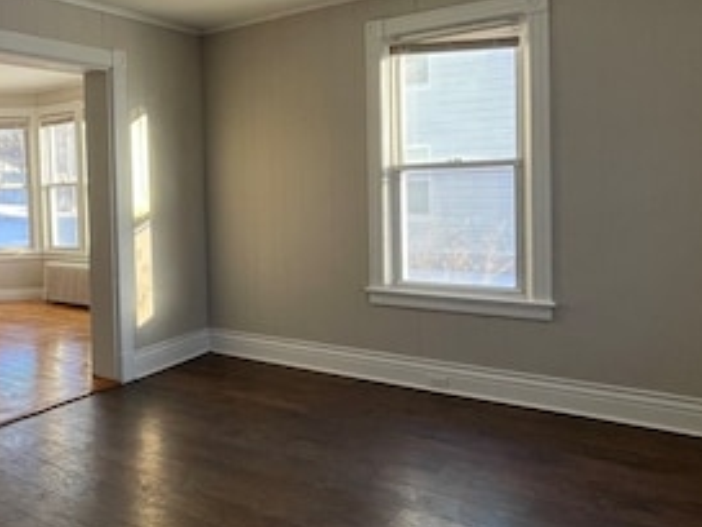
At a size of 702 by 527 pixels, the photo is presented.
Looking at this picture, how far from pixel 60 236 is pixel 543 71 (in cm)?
578

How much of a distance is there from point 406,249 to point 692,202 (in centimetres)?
151

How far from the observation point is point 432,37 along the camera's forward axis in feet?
14.3

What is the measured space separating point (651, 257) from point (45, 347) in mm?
4273

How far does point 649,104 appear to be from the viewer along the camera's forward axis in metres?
3.90

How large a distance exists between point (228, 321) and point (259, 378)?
735mm

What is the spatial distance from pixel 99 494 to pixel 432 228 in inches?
101

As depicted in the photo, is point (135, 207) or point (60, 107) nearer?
point (135, 207)

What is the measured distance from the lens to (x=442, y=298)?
4486 millimetres

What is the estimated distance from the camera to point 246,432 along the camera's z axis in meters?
3.70

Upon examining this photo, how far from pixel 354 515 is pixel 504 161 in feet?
7.41

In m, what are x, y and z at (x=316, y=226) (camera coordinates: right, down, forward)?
(-0.27, -0.26, 4.83)

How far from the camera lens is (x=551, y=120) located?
4.10 metres

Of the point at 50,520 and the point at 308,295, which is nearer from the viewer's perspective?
the point at 50,520

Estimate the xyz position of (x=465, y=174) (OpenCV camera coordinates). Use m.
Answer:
(0.62, -0.54, 4.43)

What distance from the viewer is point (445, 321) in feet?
14.8

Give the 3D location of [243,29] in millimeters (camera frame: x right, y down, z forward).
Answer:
(-786, -1686, 4927)

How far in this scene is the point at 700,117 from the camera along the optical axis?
12.5 ft

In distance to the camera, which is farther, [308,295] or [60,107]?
[60,107]

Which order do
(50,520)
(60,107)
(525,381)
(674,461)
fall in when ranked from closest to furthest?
1. (50,520)
2. (674,461)
3. (525,381)
4. (60,107)

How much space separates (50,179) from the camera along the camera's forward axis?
7677 mm

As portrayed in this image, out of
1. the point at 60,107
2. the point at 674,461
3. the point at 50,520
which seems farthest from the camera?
the point at 60,107

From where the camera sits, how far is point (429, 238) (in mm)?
4586
